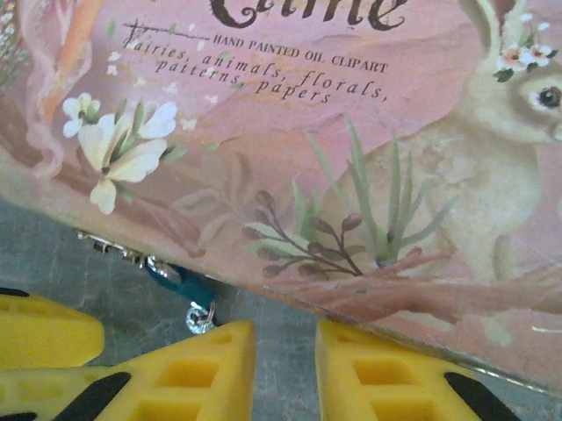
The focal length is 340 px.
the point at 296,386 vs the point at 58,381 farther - The point at 296,386
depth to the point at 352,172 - 7.5 centimeters
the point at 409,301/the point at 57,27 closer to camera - The point at 409,301
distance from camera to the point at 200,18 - 9.1 centimeters
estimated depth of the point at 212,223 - 8.0 centimeters
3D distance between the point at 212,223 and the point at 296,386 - 10.7 centimeters
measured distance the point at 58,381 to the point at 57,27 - 10.3 centimeters
